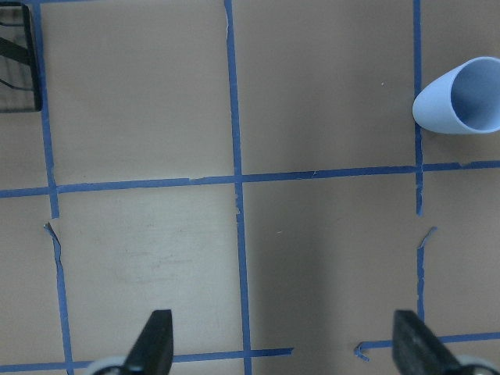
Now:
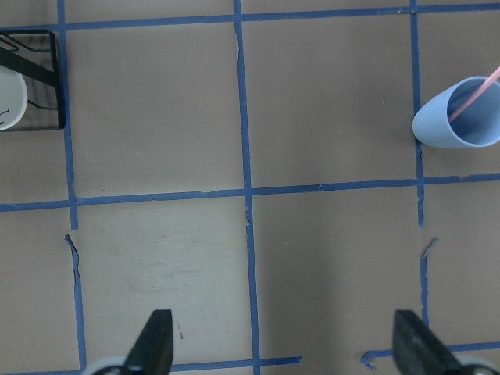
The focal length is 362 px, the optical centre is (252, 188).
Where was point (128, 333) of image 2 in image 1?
[114, 324]
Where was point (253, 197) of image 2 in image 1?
[244, 184]
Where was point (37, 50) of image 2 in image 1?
[9, 25]
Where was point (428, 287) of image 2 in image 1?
[424, 278]
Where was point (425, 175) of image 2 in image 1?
[424, 161]
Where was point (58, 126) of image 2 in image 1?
[34, 108]
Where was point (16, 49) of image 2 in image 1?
out of view
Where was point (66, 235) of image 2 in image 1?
[47, 224]
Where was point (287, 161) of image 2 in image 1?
[279, 146]
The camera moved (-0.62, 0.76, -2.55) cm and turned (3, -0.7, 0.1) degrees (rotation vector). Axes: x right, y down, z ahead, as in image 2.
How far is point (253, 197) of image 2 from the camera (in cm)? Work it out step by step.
Same point in image 1: (244, 184)
Lens distortion: small
Corrected for the turn = (244, 184) rotated by (-3, 0.7, -0.1) degrees = (248, 203)
Parallax in y = 203 - 197 = 6 px, too small to triangulate
Depth ≈ 50.2 cm
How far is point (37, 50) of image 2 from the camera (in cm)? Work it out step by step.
Same point in image 1: (9, 25)
Lens distortion: small
Corrected for the turn = (9, 25) rotated by (-3, 0.7, -0.1) degrees = (20, 49)
Parallax in x = 20 - 37 = -17 px
Pixels from centre = 20 - 252 = -232 px
Depth = (focal length · move right - pixels from centre · move ahead) / parallax = (362 · (-0.62) - (-232) · (-2.55)) / (-17) = (-224.44 - 591.6) / (-17) = -816.04 / (-17) = 48.0 cm
